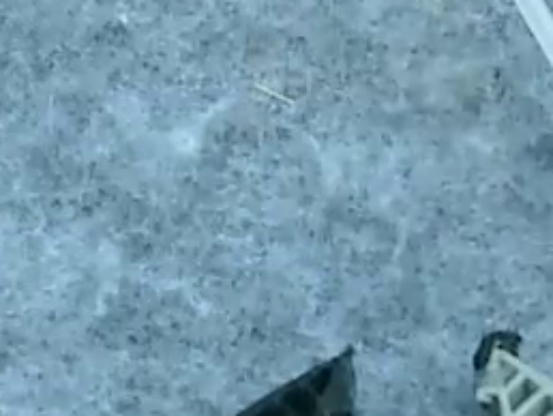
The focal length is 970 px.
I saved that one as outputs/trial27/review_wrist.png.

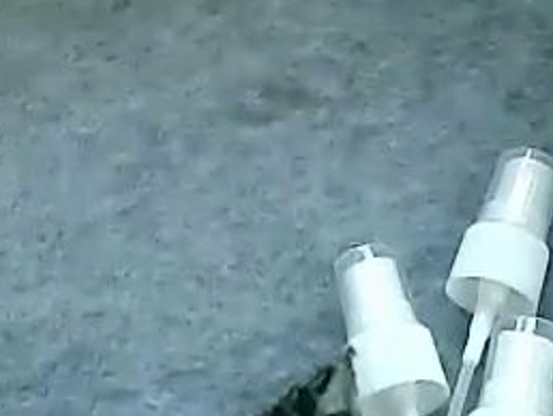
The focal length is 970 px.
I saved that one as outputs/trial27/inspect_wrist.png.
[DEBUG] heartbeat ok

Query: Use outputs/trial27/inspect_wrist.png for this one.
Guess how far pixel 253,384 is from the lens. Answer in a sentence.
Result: From where the picture was taken, pixel 253,384 is about 9.7 in away.
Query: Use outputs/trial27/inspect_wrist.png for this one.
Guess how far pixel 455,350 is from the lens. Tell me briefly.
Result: The z-distance from the camera to pixel 455,350 is 9.3 in.
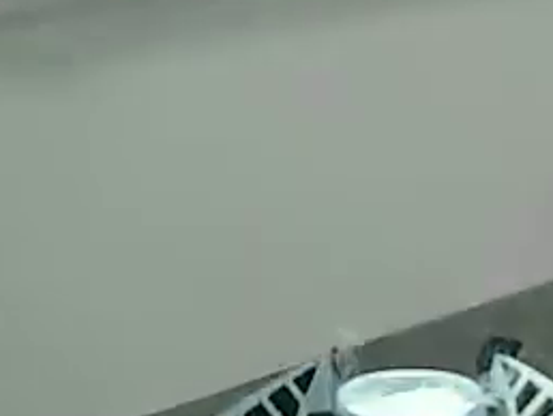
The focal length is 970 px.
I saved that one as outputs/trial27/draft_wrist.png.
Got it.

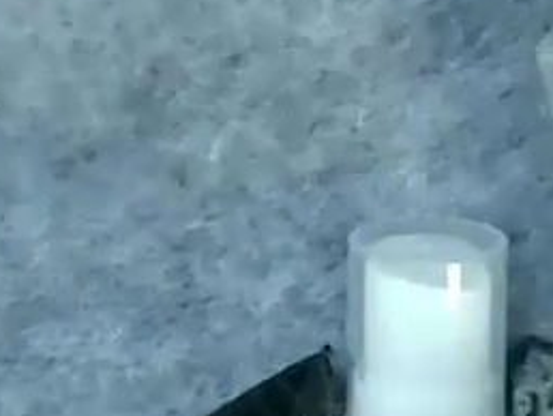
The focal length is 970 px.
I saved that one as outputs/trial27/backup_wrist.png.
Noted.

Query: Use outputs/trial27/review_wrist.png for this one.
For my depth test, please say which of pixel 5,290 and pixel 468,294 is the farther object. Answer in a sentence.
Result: Between pixel 5,290 and pixel 468,294, the one lying at greater depth is pixel 5,290.
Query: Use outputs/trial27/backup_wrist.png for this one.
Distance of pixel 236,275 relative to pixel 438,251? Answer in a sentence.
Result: A straight line from pixel 438,251 to pixel 236,275 would be 1.0 in long.
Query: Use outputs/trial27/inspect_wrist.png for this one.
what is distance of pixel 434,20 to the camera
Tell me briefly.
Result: From the lens, pixel 434,20 is about 11.7 in away.
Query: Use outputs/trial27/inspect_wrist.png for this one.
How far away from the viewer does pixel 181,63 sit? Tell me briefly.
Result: The range from the camera to pixel 181,63 is 12.3 in.
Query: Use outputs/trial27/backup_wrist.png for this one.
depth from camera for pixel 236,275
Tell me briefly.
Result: From the lens, pixel 236,275 is about 4.4 in away.
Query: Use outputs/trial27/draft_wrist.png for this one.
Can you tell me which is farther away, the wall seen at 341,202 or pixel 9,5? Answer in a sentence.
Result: In terms of distance to the camera, between the wall seen at 341,202 and pixel 9,5 the larger belongs to the wall seen at 341,202.
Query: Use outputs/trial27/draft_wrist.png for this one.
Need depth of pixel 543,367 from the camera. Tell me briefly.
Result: Looking through the camera, pixel 543,367 is about 21.1 in away.
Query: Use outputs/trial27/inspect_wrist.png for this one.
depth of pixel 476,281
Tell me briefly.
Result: The distance between the lens and pixel 476,281 is 8.9 in.
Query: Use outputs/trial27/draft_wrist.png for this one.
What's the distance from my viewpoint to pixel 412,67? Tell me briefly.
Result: The image puts pixel 412,67 at a depth of 19.2 in.
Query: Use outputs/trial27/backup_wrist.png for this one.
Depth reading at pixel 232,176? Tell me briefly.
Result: The camera is separated from pixel 232,176 by 4.3 in.
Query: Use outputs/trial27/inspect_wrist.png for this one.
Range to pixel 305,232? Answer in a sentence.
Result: The estimated depth of pixel 305,232 from the camera is 10.5 in.
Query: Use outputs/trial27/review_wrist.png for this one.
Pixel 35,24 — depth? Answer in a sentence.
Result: The estimated depth of pixel 35,24 from the camera is 5.9 in.
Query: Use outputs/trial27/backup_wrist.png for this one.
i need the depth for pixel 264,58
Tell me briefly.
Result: The camera is separated from pixel 264,58 by 4.0 in.
